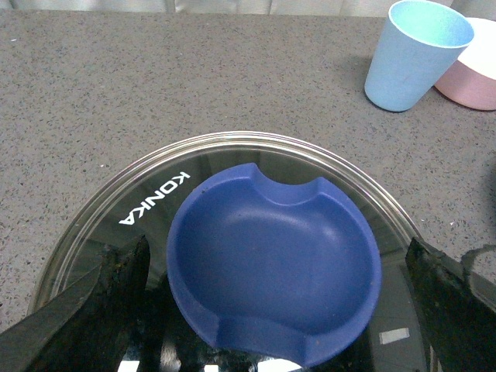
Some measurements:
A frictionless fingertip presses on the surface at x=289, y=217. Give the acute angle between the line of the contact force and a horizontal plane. 66°
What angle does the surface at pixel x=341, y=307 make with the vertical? 67°
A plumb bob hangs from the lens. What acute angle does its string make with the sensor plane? 55°
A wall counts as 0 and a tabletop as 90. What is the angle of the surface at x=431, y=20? 26°
